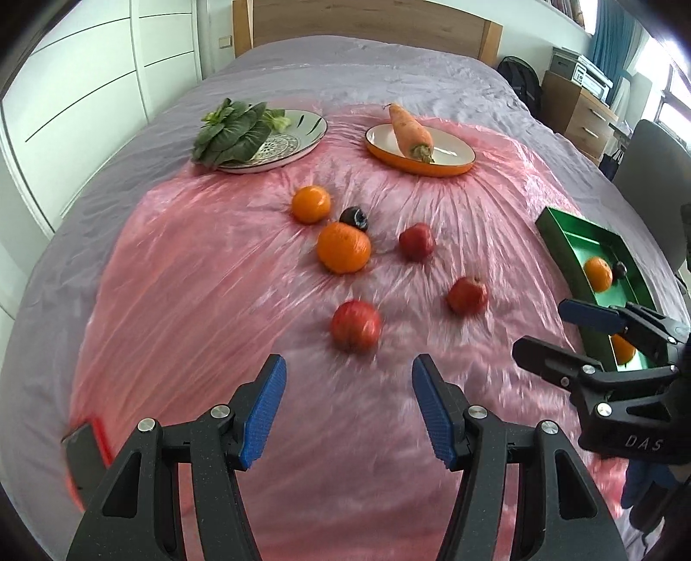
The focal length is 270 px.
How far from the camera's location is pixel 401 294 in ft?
0.686

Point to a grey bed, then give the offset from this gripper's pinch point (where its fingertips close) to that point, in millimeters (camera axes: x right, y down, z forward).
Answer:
[367,69], offset (76, -828, 571)

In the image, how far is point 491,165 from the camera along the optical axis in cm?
32.9

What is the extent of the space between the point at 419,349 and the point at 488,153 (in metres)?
0.367

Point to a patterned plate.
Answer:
(311,134)

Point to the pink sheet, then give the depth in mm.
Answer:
(194, 281), 192 mm

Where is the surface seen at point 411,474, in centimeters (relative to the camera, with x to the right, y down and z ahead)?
(4.0, 11.2, 13.1)

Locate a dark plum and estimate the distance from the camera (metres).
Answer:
(354,217), 0.234 metres

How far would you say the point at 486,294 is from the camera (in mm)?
190

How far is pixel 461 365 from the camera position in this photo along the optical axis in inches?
6.69

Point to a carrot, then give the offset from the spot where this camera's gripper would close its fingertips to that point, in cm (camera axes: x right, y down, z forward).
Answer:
(410,130), offset (8.8, -25.5, 17.7)

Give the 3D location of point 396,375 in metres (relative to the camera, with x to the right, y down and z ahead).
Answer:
(0.033, 0.055, 0.167)

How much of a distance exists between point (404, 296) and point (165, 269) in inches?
8.14

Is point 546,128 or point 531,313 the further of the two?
point 546,128

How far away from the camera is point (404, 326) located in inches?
7.57

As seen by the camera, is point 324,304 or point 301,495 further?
point 324,304

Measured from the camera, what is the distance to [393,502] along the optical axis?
12.1 cm

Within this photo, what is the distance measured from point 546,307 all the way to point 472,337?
9.6cm

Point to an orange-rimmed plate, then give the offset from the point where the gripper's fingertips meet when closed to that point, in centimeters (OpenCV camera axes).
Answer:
(458, 166), offset (14.9, -20.0, 17.2)

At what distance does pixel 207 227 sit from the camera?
8.72 inches

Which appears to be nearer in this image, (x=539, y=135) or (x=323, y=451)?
(x=323, y=451)

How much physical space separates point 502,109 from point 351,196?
87.0 cm

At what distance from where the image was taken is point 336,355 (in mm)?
175
